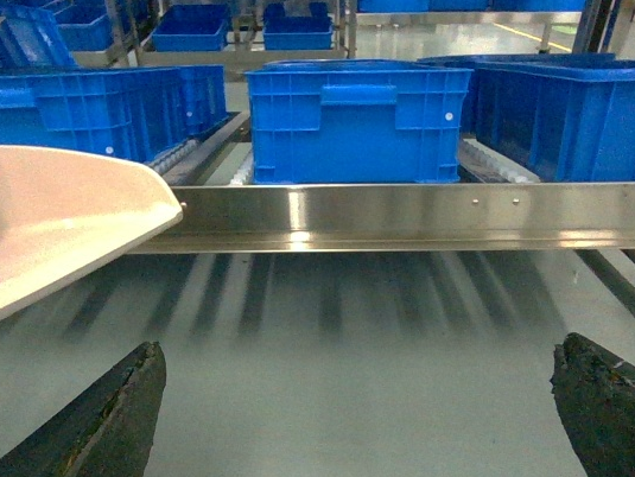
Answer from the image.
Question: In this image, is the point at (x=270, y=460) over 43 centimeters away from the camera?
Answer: Yep

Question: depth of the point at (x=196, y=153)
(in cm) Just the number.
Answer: 104.2

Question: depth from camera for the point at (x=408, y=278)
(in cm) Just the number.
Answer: 117.1

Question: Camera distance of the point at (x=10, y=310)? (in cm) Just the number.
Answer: 20.6

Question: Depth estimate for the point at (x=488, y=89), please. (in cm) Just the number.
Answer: 98.8

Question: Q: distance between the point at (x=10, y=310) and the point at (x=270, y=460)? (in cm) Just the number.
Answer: 59.9

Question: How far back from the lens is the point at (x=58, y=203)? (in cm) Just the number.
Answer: 30.0

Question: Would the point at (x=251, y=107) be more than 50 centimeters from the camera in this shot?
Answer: Yep

